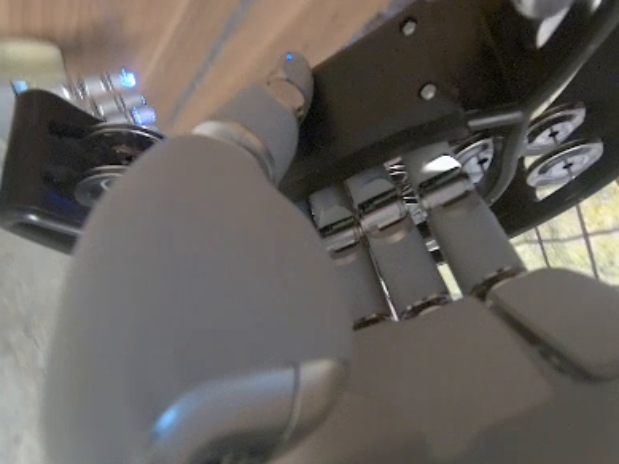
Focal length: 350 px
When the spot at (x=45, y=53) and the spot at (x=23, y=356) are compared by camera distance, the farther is the spot at (x=23, y=356).
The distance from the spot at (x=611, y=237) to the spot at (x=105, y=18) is 64.4 centimeters.
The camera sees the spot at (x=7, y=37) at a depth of 39.4 centimeters.
